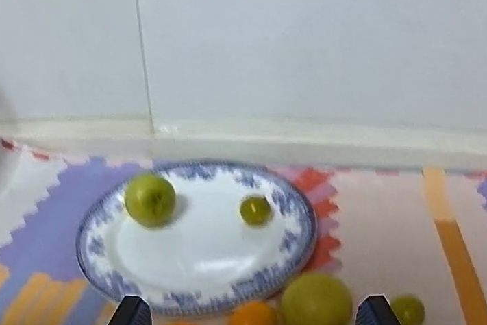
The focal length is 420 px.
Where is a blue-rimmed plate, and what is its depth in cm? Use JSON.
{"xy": [109, 266], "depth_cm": 33.9}
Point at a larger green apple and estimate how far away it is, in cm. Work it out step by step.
Pixel: (150, 199)
Edge pixels: (150, 173), (150, 228)
Size in the image = 228 - 173 = 55 px
True size ~ 5.1 cm
Distance = focal length * true size / size in the image = 420 * 5.1 / 55 = 38.9 cm
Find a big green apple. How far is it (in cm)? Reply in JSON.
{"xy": [316, 306], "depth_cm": 26.1}
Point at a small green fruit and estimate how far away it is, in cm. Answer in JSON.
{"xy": [256, 211], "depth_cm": 38.4}
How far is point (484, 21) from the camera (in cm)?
36.0
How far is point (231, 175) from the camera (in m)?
0.46
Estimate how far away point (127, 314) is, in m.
0.10
